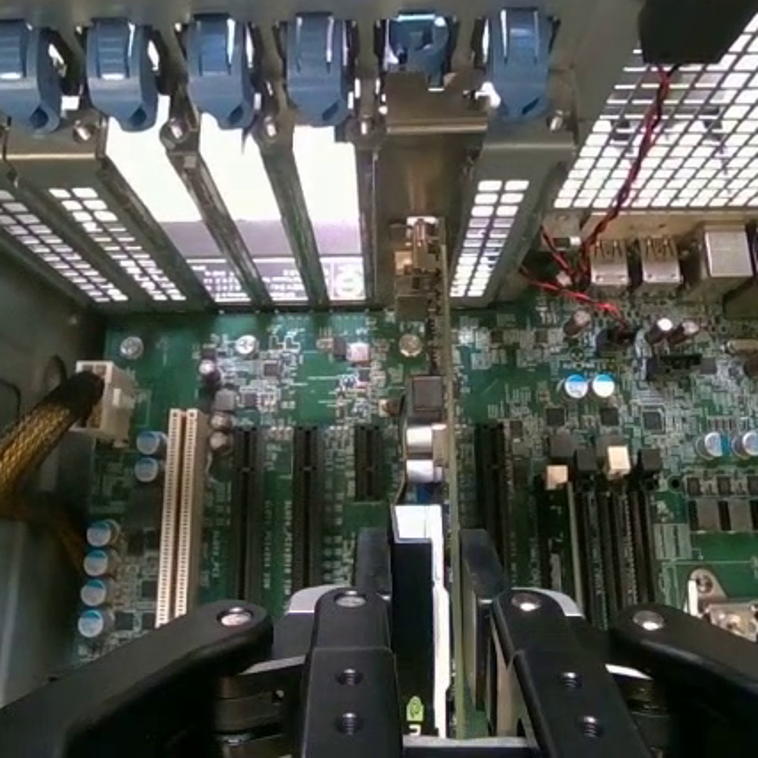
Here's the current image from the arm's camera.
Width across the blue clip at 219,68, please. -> 12mm
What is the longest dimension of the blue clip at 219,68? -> 22mm
